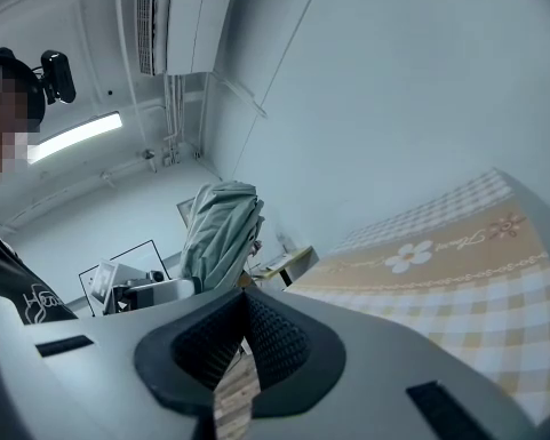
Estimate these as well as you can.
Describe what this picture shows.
A tilted view of a room with pale walls shows a checked cloth with flowers on the right, a draped grey-green fabric in the middle, part of a person on the left, and a gripper in the foreground.

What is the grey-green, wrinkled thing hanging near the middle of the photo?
Draped fabric, perhaps a garment

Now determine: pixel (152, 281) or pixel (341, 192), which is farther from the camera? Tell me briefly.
It would be pixel (341, 192).

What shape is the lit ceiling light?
Long and narrow

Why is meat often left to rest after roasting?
Resting lets the juices settle so the meat stays moist when it is cut.

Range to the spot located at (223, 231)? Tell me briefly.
Somewhere near 0.5 ft.

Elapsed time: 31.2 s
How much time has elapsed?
The elapsed time is 31.2 seconds.

